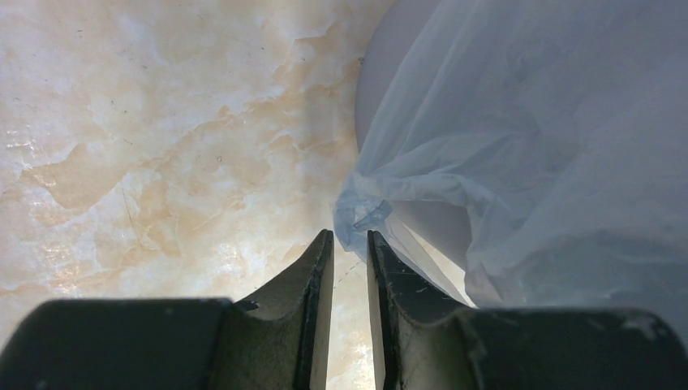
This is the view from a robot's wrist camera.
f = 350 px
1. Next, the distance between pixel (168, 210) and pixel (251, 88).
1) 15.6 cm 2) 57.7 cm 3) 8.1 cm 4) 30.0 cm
3)
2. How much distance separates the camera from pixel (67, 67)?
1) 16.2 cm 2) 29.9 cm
1)
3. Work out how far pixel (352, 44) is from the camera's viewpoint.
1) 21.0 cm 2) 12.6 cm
1)
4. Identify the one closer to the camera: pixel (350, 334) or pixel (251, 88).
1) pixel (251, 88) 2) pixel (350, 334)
1)
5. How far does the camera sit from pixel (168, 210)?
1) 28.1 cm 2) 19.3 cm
2)
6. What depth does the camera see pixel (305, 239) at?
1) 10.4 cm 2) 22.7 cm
2)
